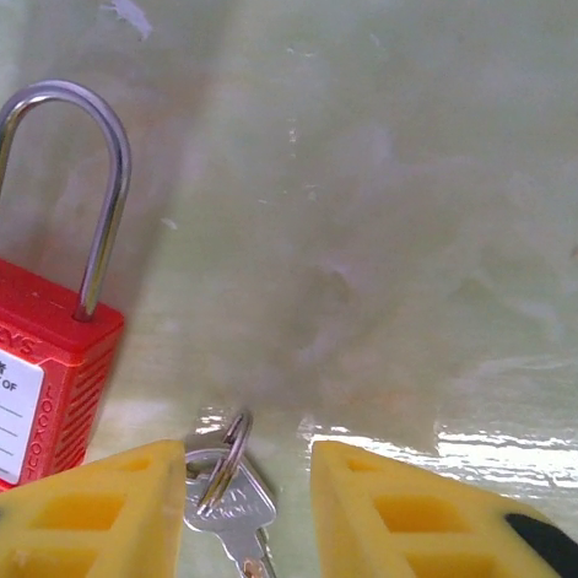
After a horizontal mirror of the image, is the red plastic steel-shackled padlock found to the right or left of the key @ (237, 519)?
(a) right
(b) left
Answer: a
To guide a person at the camera from the key @ (237, 519) to the steel shackle, do I say go right or left?
(a) right
(b) left
Answer: b
Cropping slivers off the image's upper edge, which object is lost sooner, the red plastic steel-shackled padlock or the key @ (237, 519)?
(a) the key
(b) the red plastic steel-shackled padlock
Answer: b
Cropping in from just one edge, from which edge, bottom or top, would the key @ (237, 519) survive longer than the red plastic steel-shackled padlock?
(a) top
(b) bottom
Answer: a
If the gripper moves left in the camera's view, relative to the steel shackle is it heading toward it or away from it?
(a) toward it
(b) away from it
Answer: a
